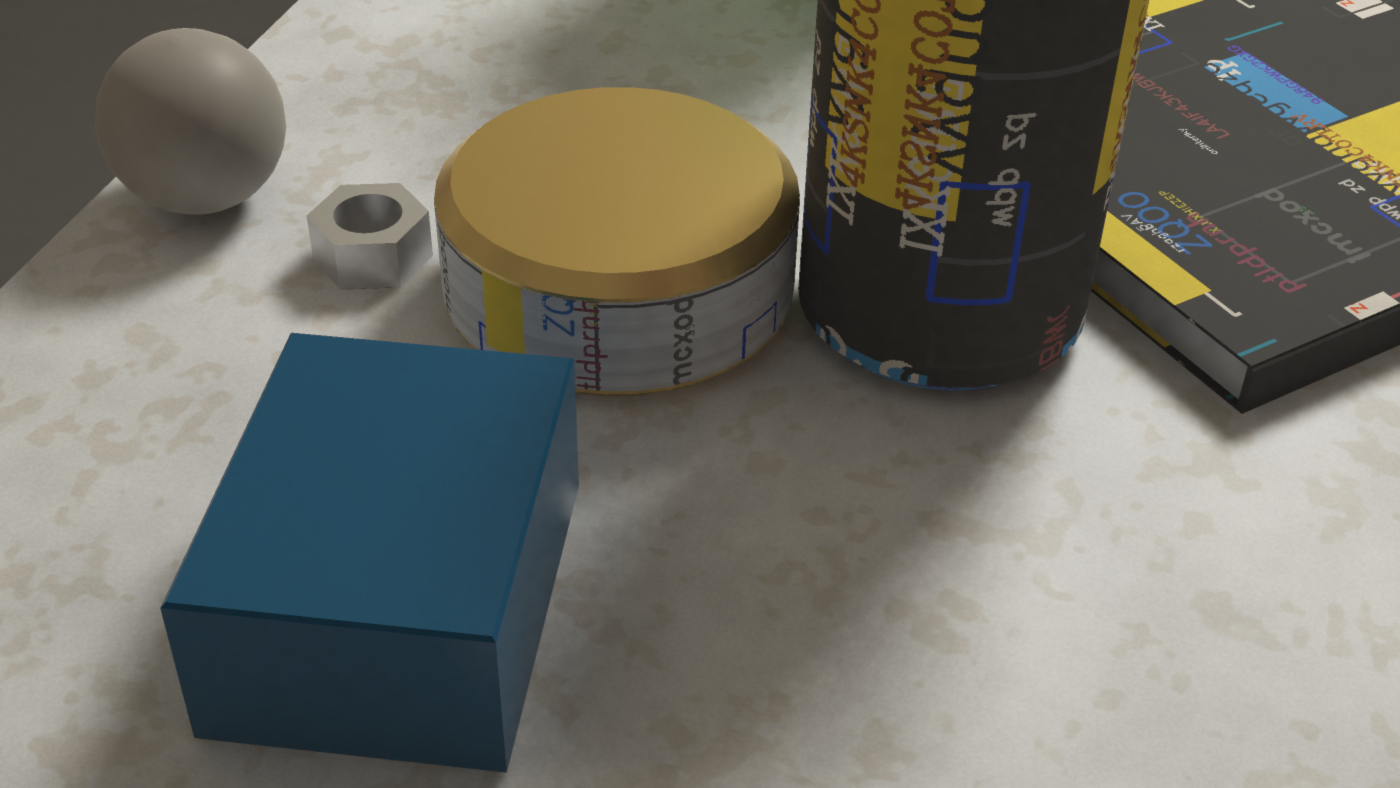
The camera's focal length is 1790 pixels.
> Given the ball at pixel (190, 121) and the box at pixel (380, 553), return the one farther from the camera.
ball
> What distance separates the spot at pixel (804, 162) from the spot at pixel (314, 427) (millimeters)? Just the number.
186
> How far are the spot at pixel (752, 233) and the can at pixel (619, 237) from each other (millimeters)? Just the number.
30
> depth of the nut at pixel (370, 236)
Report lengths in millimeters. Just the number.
431
